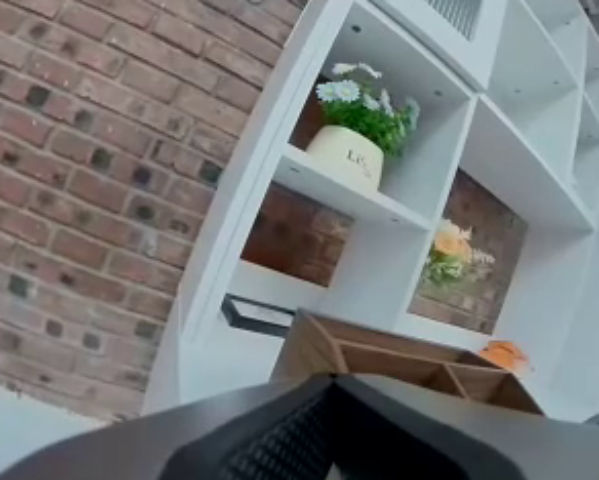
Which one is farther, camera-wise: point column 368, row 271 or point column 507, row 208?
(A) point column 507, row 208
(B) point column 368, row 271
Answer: (A) point column 507, row 208
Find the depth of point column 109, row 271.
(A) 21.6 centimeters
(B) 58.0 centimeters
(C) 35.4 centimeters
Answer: (B) 58.0 centimeters
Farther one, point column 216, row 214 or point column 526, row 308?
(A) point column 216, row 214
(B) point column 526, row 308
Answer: (B) point column 526, row 308
